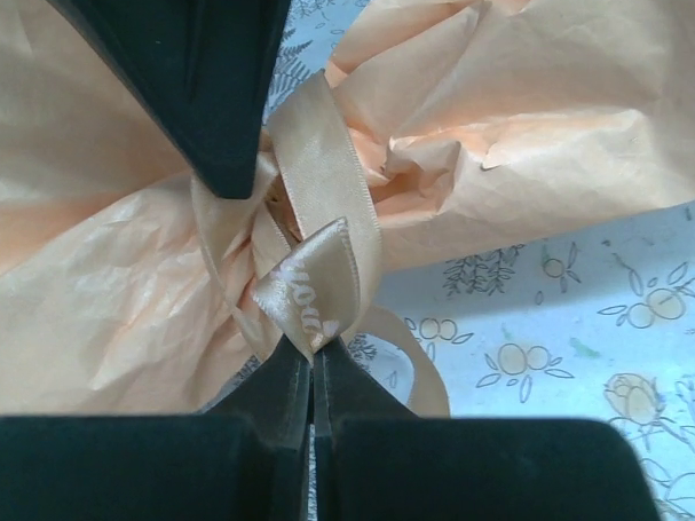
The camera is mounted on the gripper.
Say the depth of the spot at pixel x=21, y=210.
A: 53.4 cm B: 89.4 cm C: 32.0 cm D: 19.1 cm
=> D
Say the depth of the spot at pixel x=174, y=391.
A: 34.0 cm B: 19.8 cm
=> B
Say the depth of the spot at pixel x=441, y=393.
A: 20.7 cm B: 37.0 cm
=> A
Say the depth of the spot at pixel x=441, y=392.
A: 11.2 cm B: 6.1 cm C: 38.3 cm D: 20.7 cm
=> D
Say the depth of the spot at pixel x=609, y=261.
A: 20.6 cm B: 9.9 cm
=> A
Say the depth of the spot at pixel x=482, y=301.
A: 21.8 cm B: 12.0 cm C: 6.6 cm
=> A
Is the spot at pixel x=15, y=285 more than 10 cm from where the picture was taken?
A: Yes B: No
=> A
